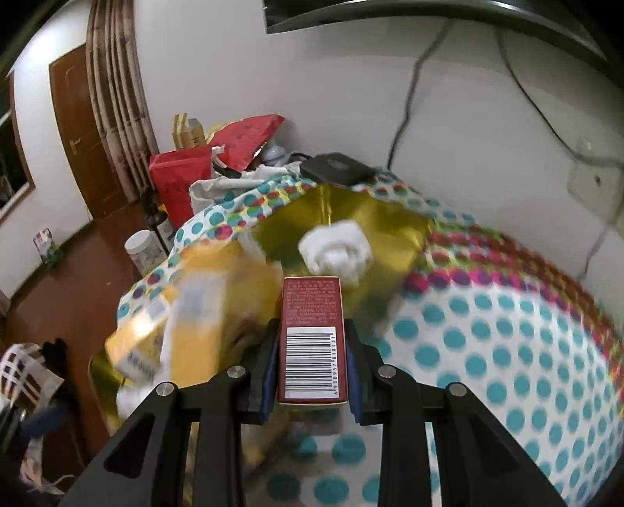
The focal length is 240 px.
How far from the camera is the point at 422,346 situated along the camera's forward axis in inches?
7.37

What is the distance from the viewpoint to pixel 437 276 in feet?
0.797

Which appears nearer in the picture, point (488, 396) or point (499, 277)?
point (488, 396)

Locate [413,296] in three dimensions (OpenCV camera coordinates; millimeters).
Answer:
(104, 32, 227)

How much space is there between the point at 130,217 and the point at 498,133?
8.517 feet

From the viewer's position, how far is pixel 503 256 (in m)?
0.253

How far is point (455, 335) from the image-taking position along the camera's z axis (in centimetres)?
18.9

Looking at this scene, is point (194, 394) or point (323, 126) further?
point (323, 126)

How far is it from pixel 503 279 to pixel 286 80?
575 mm

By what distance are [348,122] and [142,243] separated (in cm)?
49.5

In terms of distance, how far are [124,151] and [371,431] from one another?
272.1 cm

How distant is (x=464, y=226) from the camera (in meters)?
0.305

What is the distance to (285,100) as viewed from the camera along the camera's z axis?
47.7 centimetres

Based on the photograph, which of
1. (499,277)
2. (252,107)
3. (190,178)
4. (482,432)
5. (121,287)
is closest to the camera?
(482,432)

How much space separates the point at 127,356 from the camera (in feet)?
0.437

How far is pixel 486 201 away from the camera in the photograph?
293mm

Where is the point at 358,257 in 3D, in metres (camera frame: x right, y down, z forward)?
(0.043, -0.007, 0.217)

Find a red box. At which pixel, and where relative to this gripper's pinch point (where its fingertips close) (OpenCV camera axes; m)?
(312, 343), offset (-0.001, -0.004, -0.034)
